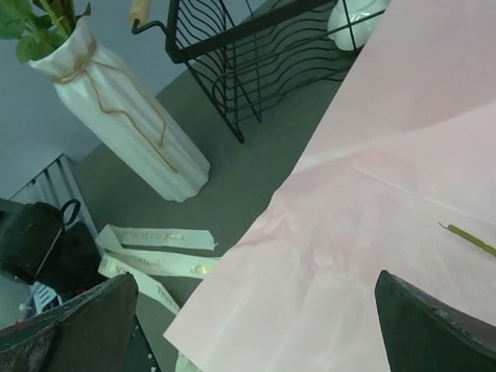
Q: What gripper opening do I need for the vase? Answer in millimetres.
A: 74 mm.
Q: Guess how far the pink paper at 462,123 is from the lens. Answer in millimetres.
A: 436 mm.
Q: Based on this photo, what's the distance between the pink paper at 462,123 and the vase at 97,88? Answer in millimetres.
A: 384 mm.
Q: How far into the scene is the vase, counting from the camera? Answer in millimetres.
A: 413 mm.
